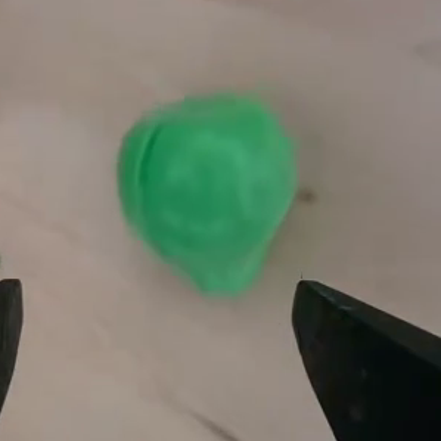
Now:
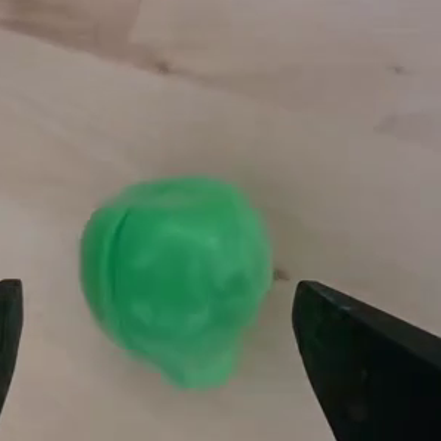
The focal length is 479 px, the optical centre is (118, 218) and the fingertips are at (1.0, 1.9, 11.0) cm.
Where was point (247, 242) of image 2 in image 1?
[274, 161]
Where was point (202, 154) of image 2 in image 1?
[240, 77]
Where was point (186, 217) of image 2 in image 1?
[216, 135]
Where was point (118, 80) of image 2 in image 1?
[166, 2]
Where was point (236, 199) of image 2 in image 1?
[266, 119]
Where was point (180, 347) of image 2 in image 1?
[204, 254]
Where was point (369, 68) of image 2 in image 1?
out of view
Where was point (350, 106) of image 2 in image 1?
[392, 30]
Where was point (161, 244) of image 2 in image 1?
[191, 159]
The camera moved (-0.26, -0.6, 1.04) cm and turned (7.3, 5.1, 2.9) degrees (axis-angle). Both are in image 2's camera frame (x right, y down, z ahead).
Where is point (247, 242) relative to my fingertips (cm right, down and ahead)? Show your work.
In image 1: (274, 161)
Lens distortion: small
With the camera's turn undone = (274, 161) rotated by (-7.3, -5.1, -2.9) degrees = (226, 216)
Shift in y = 216 - 242 = -26 px
Pixels from centre = 216 - 218 = -2 px
Depth = (focal length * move down - pixels from centre * move ahead) / shift = (479 * (-0.6) - (-2) * 1.04) / (-26) = (-287.4 - (-2.08)) / (-26) = -285.32 / (-26) = 11.0 cm
Right of the camera = (x - centre x) * depth / focal length = (247 - 118) * 11.0 / 479 = 3.0 cm
Down from the camera = (y - centre y) * depth / focal length = (242 - 218) * 11.0 / 479 = 0.6 cm
Offset = (right, down, depth) - fingertips = (3.0, 0.6, 11.0) - (1.0, 1.9, 11.0) = (2.0, -1.3, 0.0) cm
Between the fingers? maybe
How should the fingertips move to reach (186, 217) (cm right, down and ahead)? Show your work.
In image 1: (216, 135)
Lens distortion: small
With the camera's turn undone = (216, 135) rotated by (-7.3, -5.1, -2.9) degrees = (168, 194)
Shift in y = 194 - 217 = -23 px
Pixels from centre = 194 - 218 = -24 px
Depth = (focal length * move down - pixels from centre * move ahead) / shift = (479 * (-0.6) - (-24) * 1.04) / (-23) = (-287.4 - (-24.96)) / (-23) = -262.44 / (-23) = 11.4 cm
Right of the camera = (x - centre x) * depth / focal length = (186 - 118) * 11.4 / 479 = 1.6 cm
Down from the camera = (y - centre y) * depth / focal length = (217 - 218) * 11.4 / 479 = 0.0 cm
Offset = (right, down, depth) - fingertips = (1.6, 0.0, 11.4) - (1.0, 1.9, 11.0) = (0.6, -1.9, 0.4) cm
Between the fingers? maybe
